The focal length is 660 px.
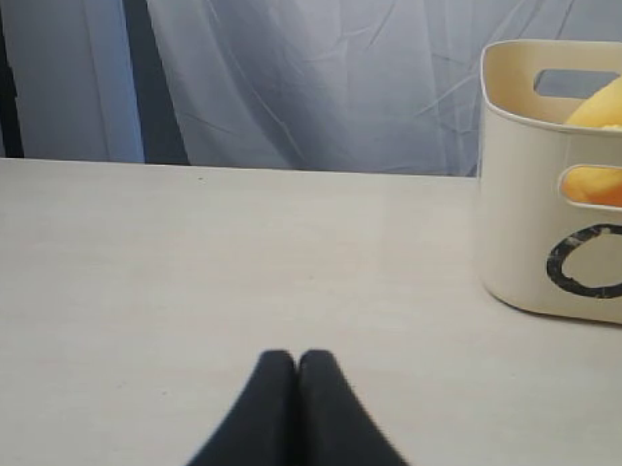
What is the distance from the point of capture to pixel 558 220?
42.9 centimetres

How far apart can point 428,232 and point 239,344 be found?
21.8cm

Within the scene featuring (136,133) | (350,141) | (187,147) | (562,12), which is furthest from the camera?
(136,133)

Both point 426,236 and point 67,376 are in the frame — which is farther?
point 426,236

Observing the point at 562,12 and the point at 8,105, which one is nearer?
the point at 562,12

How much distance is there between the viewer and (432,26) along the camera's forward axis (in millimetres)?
765

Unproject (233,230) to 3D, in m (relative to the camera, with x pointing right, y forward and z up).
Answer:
(-0.069, 0.586, 0.002)

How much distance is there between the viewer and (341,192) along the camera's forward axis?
0.657m

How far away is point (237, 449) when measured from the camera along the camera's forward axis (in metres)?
0.083

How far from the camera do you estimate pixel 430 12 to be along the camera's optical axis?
758 millimetres

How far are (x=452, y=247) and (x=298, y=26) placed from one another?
1.305 ft

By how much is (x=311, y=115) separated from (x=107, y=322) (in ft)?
1.615

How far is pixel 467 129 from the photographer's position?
2.677 feet

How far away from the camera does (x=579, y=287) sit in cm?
45.0

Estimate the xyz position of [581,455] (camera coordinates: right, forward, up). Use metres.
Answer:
(0.145, 0.367, -0.120)

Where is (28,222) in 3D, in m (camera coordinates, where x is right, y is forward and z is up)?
(-0.259, 0.601, 0.009)

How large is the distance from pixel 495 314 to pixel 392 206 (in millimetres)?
179

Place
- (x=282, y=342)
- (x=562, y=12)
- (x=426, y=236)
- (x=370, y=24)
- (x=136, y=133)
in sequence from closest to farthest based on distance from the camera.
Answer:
1. (x=282, y=342)
2. (x=426, y=236)
3. (x=562, y=12)
4. (x=370, y=24)
5. (x=136, y=133)

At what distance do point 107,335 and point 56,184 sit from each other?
0.278 metres

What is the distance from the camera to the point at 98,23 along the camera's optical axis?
1026mm

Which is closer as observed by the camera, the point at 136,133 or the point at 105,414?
the point at 105,414

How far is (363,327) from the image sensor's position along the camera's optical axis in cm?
46.4

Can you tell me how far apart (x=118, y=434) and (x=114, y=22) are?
80.2 cm
